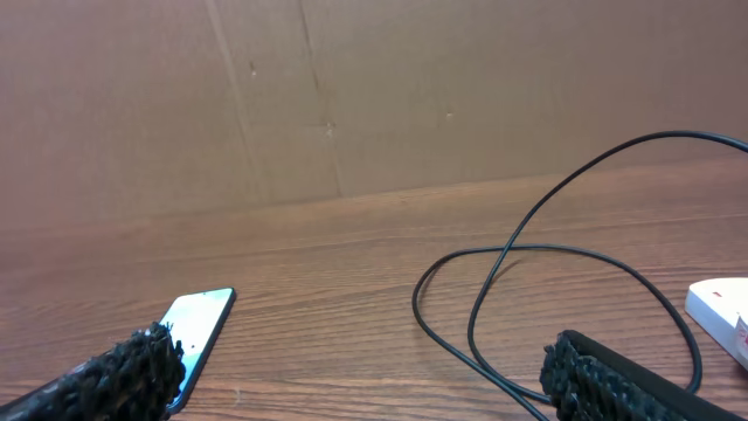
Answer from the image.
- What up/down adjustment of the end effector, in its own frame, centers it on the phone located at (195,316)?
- 20.5 centimetres down
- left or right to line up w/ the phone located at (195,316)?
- left
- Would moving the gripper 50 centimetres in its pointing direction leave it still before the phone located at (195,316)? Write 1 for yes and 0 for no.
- 0
